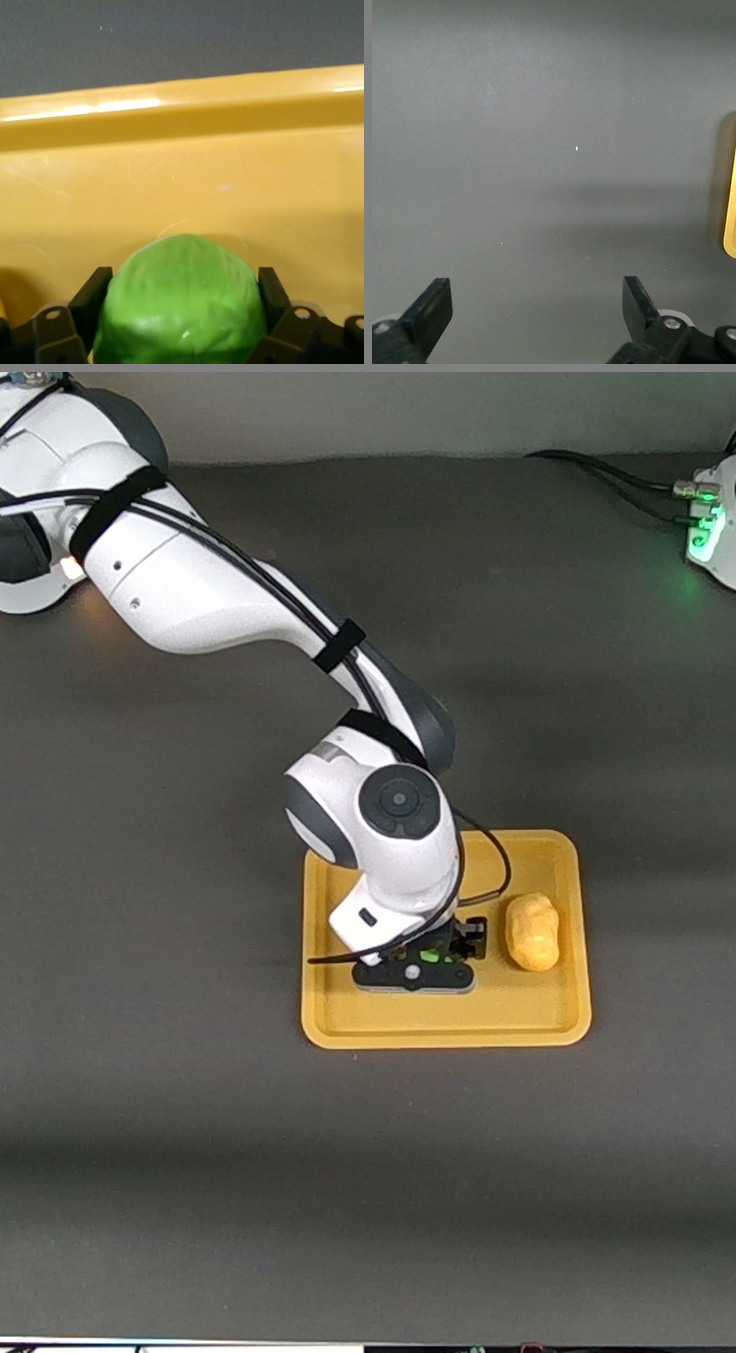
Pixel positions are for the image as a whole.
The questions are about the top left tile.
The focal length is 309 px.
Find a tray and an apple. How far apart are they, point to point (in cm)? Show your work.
Tray: pixel (205, 117), depth ≈ 15.7 cm
Apple: pixel (180, 303), depth ≈ 11.1 cm
Difference across the image ≈ 7.6 cm
Depth difference = 15.7 - 11.1 = 4.6 cm
Distance = sqrt(difference across the image^2 + depth difference^2) = sqrt(7.6^2 + 4.6^2) = 8.9 cm
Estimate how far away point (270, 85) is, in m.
0.146
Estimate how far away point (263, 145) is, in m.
0.171
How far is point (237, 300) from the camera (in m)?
0.117
